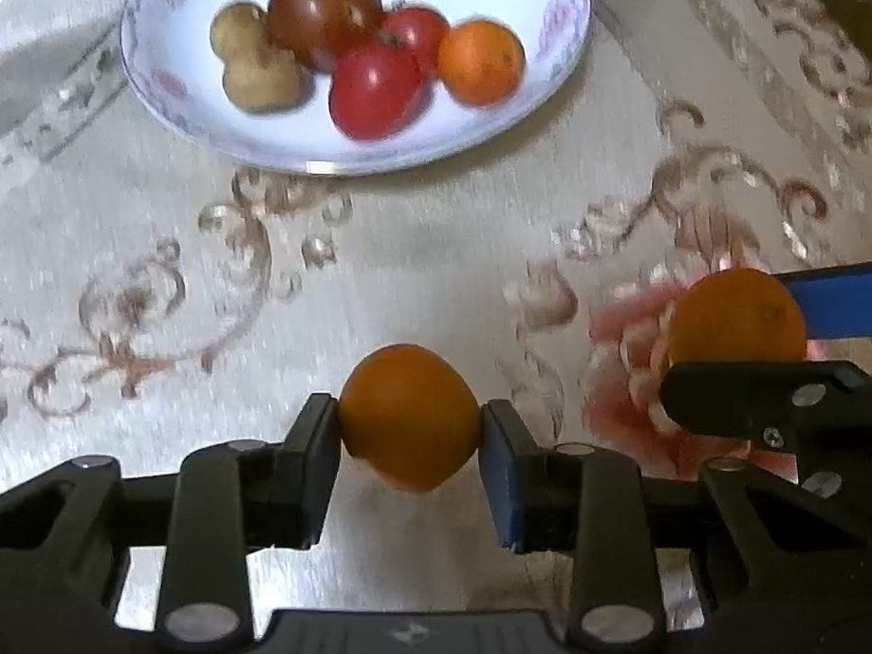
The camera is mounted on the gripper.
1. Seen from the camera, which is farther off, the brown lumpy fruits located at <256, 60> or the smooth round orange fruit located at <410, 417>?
The brown lumpy fruits.
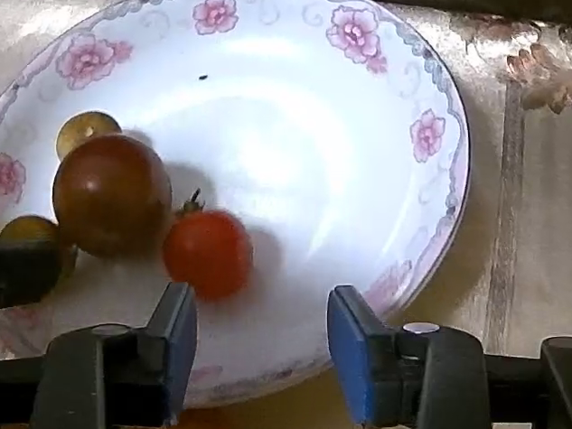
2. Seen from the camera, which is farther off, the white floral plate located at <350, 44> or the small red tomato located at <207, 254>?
The white floral plate.
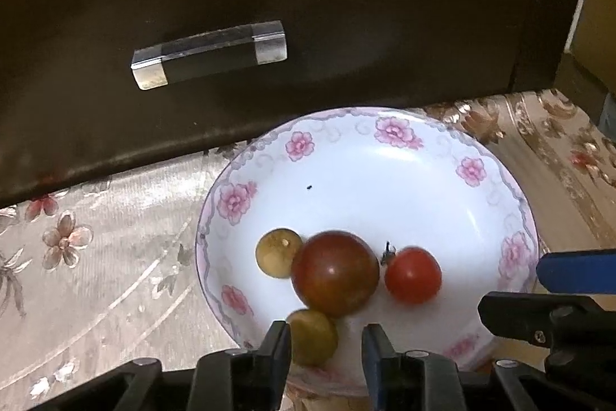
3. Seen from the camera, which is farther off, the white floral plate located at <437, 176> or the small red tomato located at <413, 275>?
The white floral plate.
